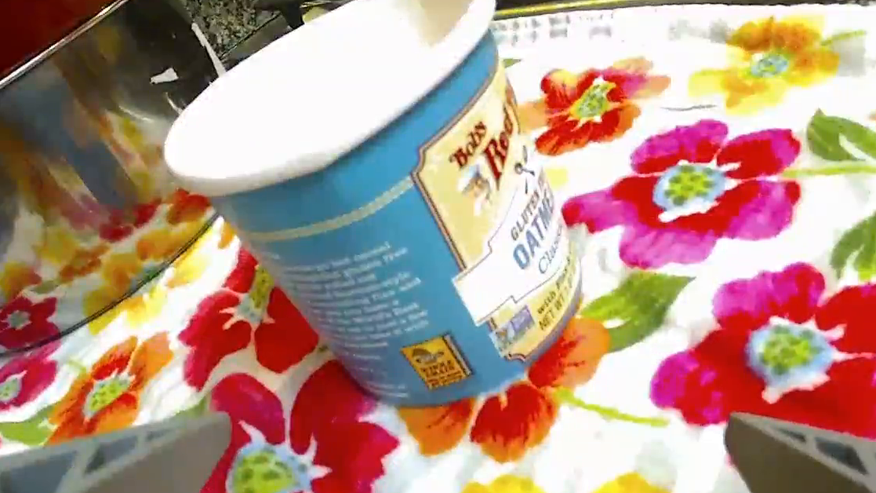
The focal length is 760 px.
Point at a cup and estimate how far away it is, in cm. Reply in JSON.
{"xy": [367, 158], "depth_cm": 14.7}
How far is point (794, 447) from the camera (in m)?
0.095
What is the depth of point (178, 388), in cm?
24.5
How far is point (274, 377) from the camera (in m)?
0.229
